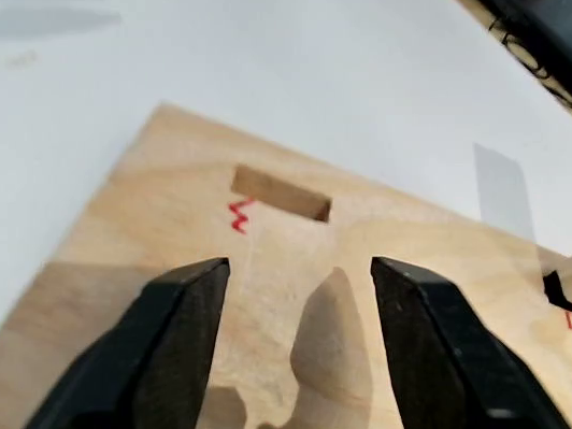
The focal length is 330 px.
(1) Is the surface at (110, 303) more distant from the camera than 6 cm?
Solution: yep
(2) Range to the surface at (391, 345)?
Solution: 8.0 cm
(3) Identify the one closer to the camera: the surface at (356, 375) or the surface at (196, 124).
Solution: the surface at (356, 375)
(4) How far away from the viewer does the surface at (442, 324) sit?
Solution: 5.9 cm
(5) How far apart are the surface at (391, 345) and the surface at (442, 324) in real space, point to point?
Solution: 2.5 cm
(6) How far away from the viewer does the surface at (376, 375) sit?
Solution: 9.7 cm
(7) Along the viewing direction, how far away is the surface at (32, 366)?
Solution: 7.8 cm
